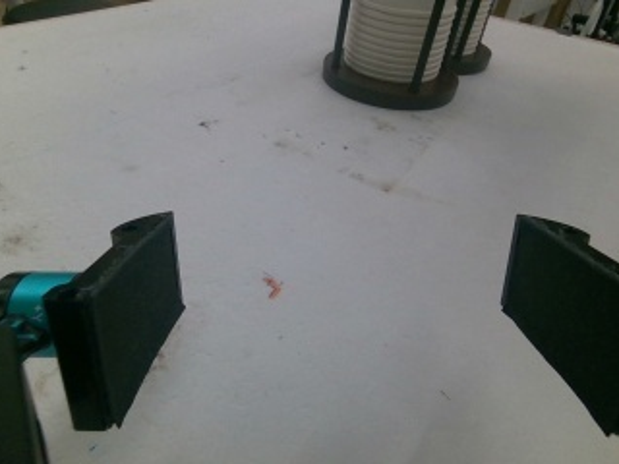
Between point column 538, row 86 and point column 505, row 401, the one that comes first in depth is point column 505, row 401.
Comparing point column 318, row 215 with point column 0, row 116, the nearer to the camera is point column 318, row 215.
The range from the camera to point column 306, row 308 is 6 inches.
